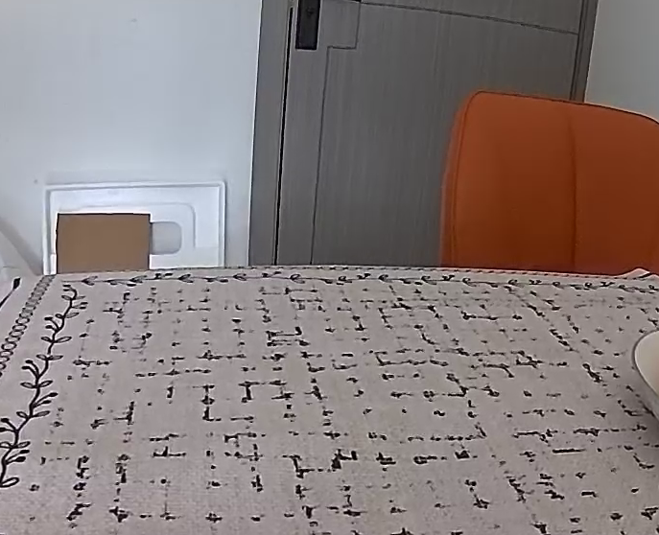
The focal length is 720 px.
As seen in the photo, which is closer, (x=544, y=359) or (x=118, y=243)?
(x=544, y=359)

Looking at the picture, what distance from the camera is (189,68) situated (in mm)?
1715

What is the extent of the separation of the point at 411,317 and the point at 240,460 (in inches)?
8.95

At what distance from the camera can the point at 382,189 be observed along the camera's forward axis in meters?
1.88

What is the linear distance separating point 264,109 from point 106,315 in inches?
52.13

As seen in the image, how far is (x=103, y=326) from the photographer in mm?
500

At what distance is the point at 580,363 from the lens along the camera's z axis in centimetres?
48.9

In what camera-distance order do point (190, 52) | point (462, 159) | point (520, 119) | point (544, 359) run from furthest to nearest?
point (190, 52)
point (520, 119)
point (462, 159)
point (544, 359)

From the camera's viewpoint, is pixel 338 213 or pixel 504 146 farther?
pixel 338 213

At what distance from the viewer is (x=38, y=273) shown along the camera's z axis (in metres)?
1.77

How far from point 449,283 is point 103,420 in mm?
353

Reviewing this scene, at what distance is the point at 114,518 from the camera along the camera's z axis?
0.988 ft

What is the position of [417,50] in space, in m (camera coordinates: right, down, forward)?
(0.221, -0.568, 1.786)

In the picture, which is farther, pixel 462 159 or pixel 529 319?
pixel 462 159

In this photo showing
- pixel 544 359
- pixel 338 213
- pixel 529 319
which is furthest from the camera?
pixel 338 213

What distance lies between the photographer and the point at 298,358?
0.47m

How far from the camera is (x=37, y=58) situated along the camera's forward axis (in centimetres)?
163.6

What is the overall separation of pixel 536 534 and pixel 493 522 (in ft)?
0.07

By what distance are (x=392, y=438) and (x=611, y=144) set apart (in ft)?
2.52

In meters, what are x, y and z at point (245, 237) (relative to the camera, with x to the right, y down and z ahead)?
(-0.221, -0.081, 1.870)

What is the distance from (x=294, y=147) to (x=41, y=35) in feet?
2.34

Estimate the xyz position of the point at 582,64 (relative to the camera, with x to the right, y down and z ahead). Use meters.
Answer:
(0.693, -0.587, 1.861)

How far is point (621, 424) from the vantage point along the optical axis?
1.357 ft
